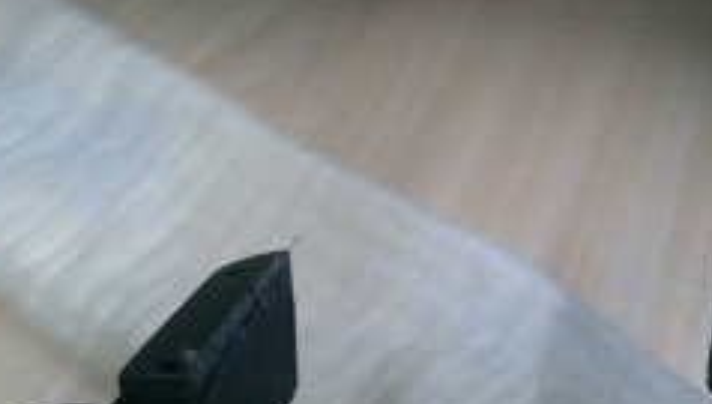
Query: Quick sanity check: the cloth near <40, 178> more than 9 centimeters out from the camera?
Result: yes
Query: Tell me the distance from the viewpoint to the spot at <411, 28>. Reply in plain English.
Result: Relative to the camera, the spot at <411, 28> sits at a depth of 22.6 centimeters.
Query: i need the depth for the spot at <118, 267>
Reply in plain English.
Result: The spot at <118, 267> sits 17.4 centimeters from the camera.
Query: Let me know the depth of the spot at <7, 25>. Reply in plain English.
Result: Along the camera's viewing axis, the spot at <7, 25> is 23.0 centimeters out.
